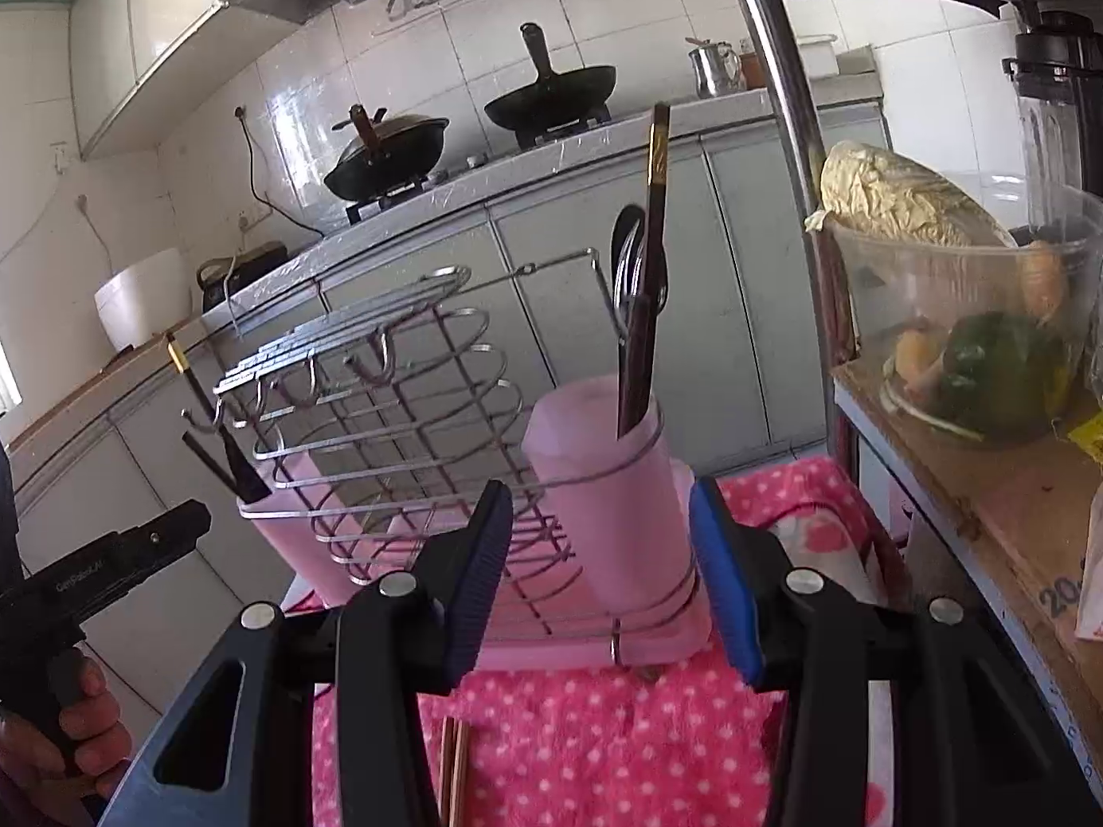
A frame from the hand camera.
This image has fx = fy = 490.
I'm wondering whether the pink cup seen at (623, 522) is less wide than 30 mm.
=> No.
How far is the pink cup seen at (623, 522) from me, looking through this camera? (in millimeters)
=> 207 mm.
